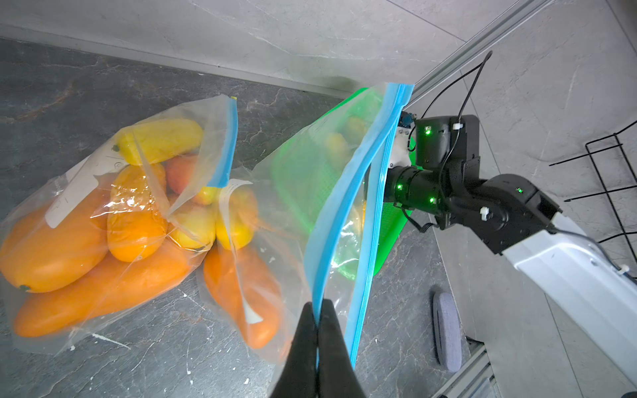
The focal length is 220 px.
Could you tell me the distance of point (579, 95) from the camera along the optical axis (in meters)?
0.457

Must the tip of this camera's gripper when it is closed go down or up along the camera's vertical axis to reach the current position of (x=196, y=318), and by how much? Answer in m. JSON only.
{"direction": "down", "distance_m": 0.126}

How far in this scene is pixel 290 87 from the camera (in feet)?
1.787

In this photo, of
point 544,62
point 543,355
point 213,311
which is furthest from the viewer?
point 543,355

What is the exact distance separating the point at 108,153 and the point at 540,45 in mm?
808

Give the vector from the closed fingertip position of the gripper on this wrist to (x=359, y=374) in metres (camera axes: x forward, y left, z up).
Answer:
(0.331, -0.079, -0.280)

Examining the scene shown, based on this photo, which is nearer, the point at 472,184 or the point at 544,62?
the point at 472,184

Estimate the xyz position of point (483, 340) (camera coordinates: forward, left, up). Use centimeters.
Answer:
(64.2, -47.6, -40.6)

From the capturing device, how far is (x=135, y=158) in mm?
235

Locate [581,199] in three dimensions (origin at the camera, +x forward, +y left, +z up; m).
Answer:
(0.466, -0.553, -0.020)

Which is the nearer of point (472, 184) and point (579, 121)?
point (472, 184)

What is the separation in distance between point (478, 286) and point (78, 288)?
2.745 ft

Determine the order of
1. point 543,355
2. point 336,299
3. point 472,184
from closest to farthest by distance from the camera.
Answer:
1. point 336,299
2. point 472,184
3. point 543,355

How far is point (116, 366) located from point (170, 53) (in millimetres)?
471

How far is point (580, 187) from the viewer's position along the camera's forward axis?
0.466 meters

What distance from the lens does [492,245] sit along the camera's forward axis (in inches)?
9.75

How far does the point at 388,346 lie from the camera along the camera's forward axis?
475 millimetres

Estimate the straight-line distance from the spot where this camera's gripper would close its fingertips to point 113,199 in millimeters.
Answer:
242

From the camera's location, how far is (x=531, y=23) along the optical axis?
508 mm

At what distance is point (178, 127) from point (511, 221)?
38.8 cm

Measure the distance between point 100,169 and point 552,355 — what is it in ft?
2.943

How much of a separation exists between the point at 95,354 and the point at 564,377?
0.889 metres

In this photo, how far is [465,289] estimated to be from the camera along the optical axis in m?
0.674

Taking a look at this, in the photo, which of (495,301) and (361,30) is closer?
(361,30)

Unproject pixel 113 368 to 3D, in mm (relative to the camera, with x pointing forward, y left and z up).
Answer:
(275, 252, -206)

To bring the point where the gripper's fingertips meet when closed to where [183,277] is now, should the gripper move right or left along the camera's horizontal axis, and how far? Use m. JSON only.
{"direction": "left", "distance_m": 0.170}

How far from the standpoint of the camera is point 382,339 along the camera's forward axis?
0.473m
